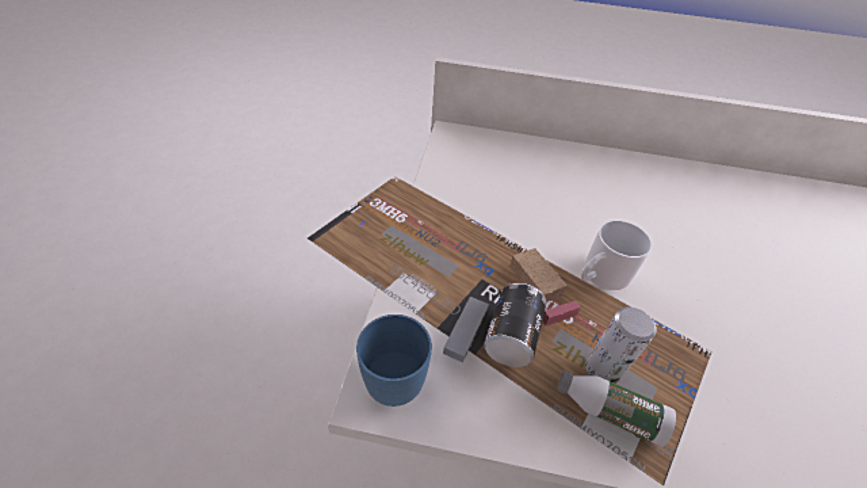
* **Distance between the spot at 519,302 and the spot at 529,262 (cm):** 13.4 cm
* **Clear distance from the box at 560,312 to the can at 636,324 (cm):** 7.1 cm
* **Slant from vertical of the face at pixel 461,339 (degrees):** 89 deg
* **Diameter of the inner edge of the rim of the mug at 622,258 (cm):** 8.4 cm
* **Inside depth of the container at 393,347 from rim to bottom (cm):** 8.9 cm
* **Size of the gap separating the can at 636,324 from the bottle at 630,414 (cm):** 0.8 cm
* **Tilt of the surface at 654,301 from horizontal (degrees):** 0 deg
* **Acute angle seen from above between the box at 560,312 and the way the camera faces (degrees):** 64 deg
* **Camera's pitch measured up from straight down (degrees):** 43 deg
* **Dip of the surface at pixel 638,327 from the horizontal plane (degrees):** 0 deg
